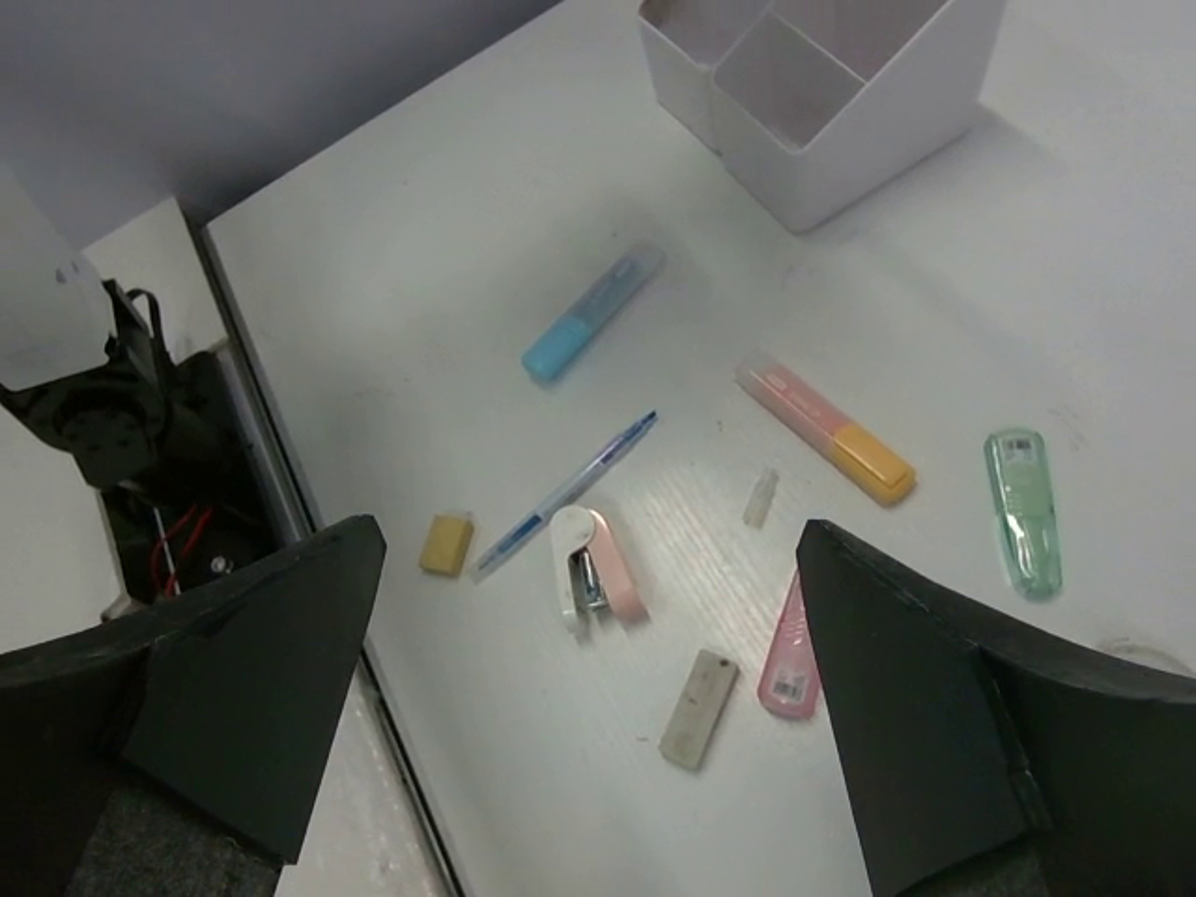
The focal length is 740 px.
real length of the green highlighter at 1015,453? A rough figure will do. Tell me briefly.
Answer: Somewhere around 9 centimeters.
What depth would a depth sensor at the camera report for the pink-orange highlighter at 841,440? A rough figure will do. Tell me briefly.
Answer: That's 39 centimeters.
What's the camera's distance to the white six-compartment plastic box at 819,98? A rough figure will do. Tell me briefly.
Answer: About 44 centimeters.
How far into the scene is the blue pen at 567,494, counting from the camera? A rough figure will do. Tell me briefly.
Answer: That's 43 centimeters.
